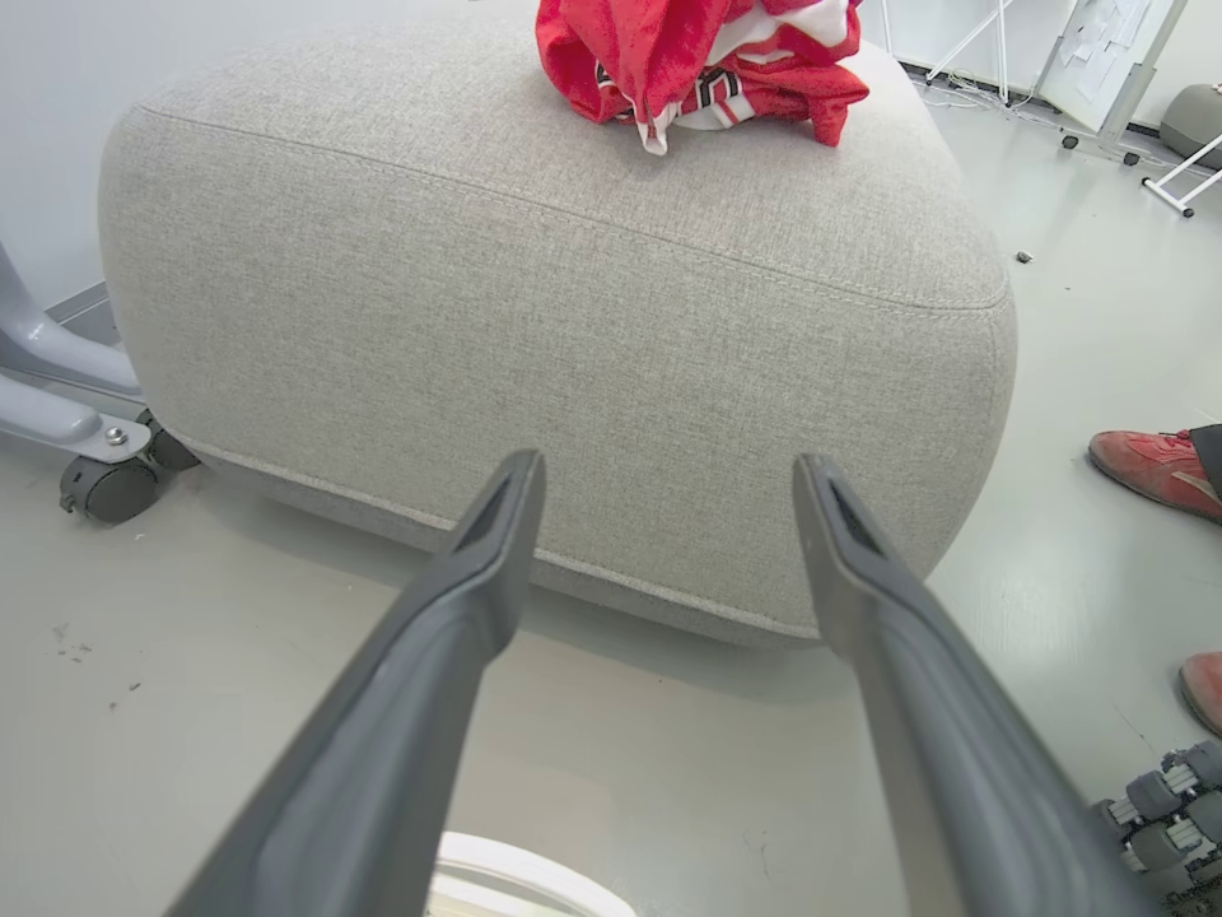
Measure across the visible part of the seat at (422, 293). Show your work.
True span ≈ 51.3 cm
Edge pixels: (101, 252), (1015, 371)
Span in the image = √((1015 - 101)² + (371 - 252)²) = 922 px
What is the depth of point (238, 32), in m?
0.671
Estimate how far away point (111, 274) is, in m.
0.359
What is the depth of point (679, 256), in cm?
29.5
